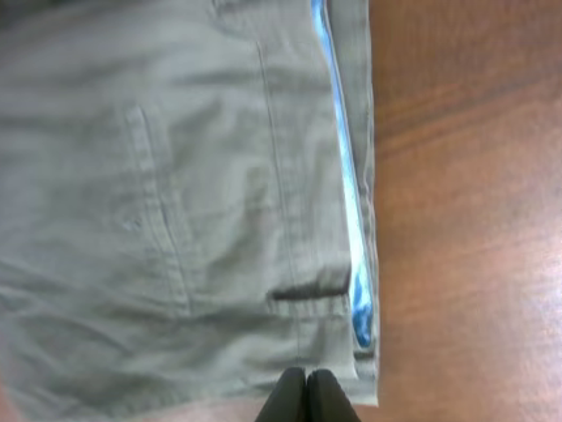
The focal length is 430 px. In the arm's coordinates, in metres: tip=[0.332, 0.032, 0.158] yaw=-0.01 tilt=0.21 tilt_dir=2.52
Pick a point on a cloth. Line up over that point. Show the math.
Cloth: pixel (119, 137)
Going straight down, the gripper lands at: (355, 206)
Error right in the picture: about -0.151 m
Error up in the picture: about 0.037 m
Picture right, in the arm's axes = (cos(yaw), sin(yaw)) = (cos(-0.01), sin(-0.01)) = (1.000, -0.010)
Picture up, in the arm's axes = (-sin(yaw), cos(yaw)) = (0.010, 1.000)
Move = error right * picture right + error up * picture up = -0.151 * (1.000, -0.010) + 0.037 * (0.010, 1.000) = (-0.151, 0.039) m
New position = tip + move = (0.332, 0.032) + (-0.151, 0.039) = (0.181, 0.071) m
Distance to move = sqrt((-0.151)^2 + 0.039^2) = 0.156 m
Already lined up (within 0.02 m)? 0.156 >= 0.02, so no
